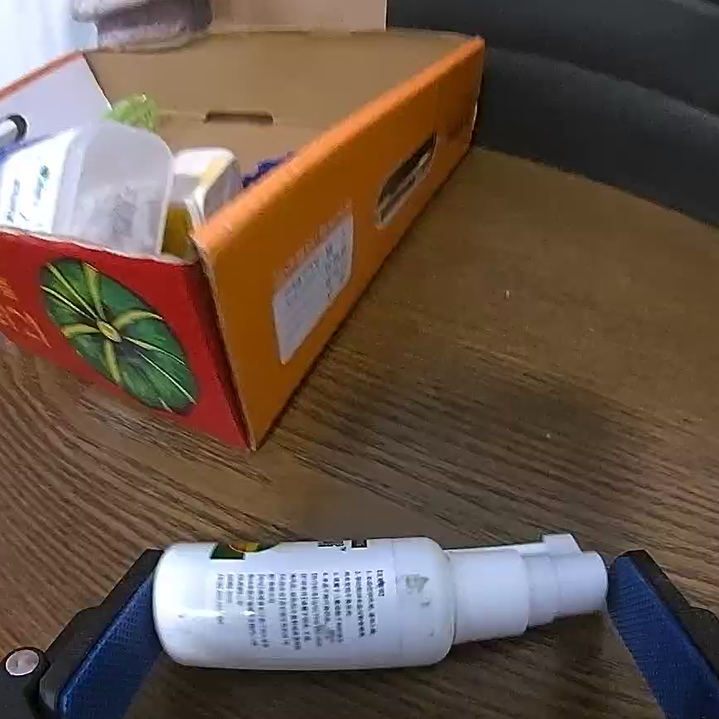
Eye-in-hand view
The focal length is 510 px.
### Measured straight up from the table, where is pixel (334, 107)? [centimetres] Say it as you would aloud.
Two centimetres

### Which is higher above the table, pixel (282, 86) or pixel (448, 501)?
Pixel (282, 86)

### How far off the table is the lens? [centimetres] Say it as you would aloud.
Twelve centimetres

